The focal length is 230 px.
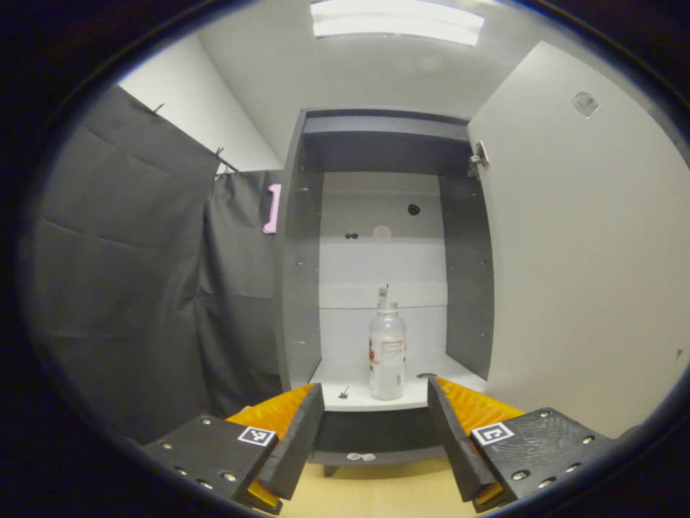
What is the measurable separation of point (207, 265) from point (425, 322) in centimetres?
101.5

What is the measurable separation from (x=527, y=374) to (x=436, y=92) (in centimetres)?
263.1

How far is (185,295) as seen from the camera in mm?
870

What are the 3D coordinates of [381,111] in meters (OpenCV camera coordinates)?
(0.070, -0.371, 0.407)

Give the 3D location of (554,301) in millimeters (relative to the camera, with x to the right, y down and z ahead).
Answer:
(257, 60, 191)

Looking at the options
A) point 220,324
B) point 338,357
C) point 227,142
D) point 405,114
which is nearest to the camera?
point 405,114

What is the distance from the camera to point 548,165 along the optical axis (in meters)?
0.187

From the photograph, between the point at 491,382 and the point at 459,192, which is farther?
the point at 459,192

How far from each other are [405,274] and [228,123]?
235.4cm

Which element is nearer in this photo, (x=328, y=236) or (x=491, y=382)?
(x=491, y=382)

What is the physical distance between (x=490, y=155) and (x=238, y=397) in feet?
4.453

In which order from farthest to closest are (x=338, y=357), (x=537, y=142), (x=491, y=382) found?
(x=338, y=357) > (x=491, y=382) > (x=537, y=142)

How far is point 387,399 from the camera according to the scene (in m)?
0.339

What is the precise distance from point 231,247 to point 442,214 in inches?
38.48

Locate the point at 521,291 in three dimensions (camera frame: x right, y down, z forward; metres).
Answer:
(0.258, 0.055, 0.262)

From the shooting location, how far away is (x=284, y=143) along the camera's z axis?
273.5 centimetres

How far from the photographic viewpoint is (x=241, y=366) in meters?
0.868

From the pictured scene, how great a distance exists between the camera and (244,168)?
2132 millimetres

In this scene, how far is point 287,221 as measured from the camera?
363 millimetres

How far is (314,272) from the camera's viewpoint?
0.576m

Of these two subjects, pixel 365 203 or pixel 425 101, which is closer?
pixel 365 203

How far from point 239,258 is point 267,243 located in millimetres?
167

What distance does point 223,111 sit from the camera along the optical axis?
1568mm
